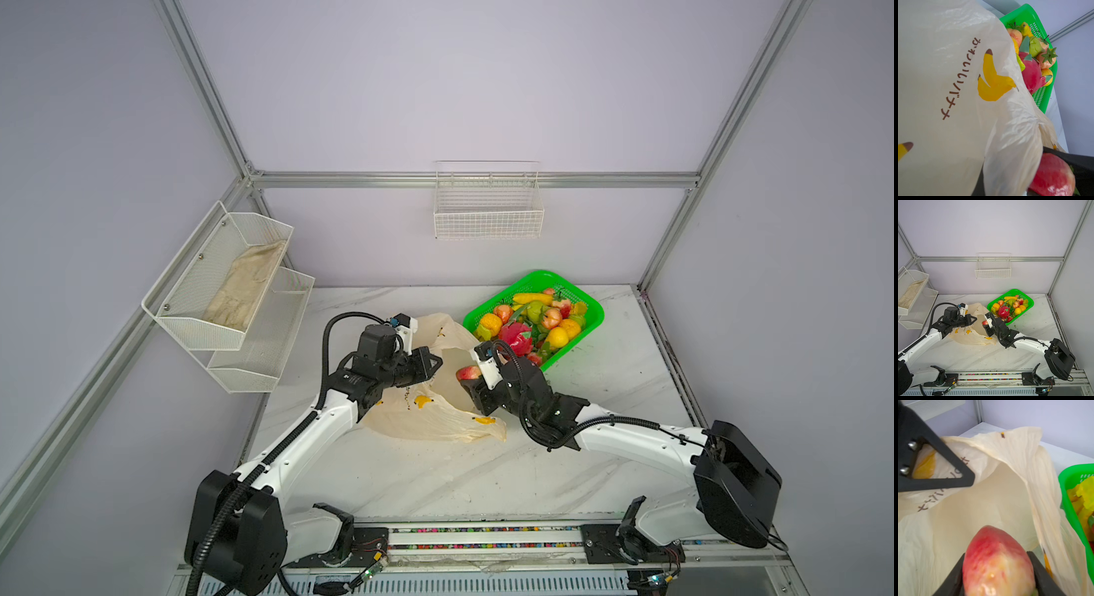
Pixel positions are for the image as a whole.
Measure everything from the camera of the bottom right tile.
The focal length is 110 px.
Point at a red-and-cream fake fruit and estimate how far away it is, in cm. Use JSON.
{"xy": [996, 561], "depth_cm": 5.8}
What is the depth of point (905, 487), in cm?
9.1
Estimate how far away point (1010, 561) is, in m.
0.059
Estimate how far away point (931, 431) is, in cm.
9.8
